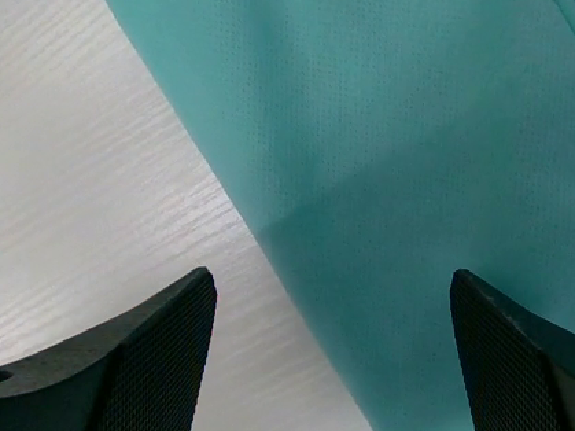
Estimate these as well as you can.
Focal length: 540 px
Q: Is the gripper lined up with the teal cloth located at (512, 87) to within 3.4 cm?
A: no
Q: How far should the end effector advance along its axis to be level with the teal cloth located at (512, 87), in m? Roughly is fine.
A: The teal cloth located at (512, 87) is 0.05 m ahead.
